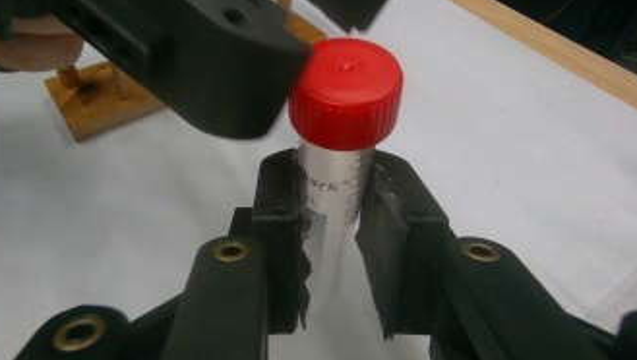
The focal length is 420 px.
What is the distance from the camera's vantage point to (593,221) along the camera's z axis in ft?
0.957

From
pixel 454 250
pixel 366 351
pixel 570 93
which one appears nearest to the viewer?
pixel 454 250

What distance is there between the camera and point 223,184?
0.926 ft

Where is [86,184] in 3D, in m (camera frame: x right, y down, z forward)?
(-0.155, 0.003, 0.270)

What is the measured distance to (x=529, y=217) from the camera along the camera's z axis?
28.9 cm

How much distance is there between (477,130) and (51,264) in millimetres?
314

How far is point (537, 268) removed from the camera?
26.3cm

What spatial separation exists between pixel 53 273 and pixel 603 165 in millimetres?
381

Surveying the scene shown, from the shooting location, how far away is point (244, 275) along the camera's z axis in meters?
0.063

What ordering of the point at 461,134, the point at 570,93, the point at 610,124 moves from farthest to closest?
the point at 570,93 > the point at 610,124 > the point at 461,134

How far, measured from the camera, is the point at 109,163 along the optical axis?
28.5 cm

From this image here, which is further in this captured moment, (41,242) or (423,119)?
(423,119)

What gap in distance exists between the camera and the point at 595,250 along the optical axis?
276 mm

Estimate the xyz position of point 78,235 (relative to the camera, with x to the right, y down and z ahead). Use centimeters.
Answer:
(-14.5, 3.3, 24.5)

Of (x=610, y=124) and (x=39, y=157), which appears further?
(x=610, y=124)

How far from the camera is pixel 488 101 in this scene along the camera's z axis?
0.373 metres

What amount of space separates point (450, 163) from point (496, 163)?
1.40 inches

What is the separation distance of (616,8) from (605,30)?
74 millimetres

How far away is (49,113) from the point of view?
0.313m

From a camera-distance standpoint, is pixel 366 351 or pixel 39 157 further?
pixel 39 157

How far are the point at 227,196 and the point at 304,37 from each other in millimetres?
189

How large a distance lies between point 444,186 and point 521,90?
157 millimetres

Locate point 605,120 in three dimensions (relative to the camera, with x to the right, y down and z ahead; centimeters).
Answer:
(24.1, -5.0, 36.8)
